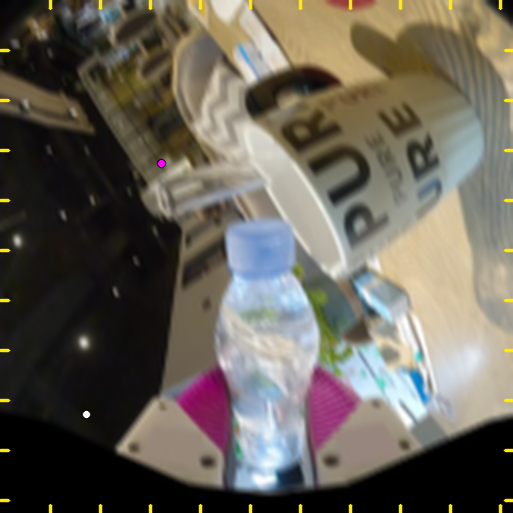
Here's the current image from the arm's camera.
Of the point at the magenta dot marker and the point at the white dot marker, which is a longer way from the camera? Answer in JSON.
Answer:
{"answer": "point at the magenta dot marker"}
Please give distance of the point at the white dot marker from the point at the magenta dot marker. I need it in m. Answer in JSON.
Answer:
{"answer_m": 5.40}
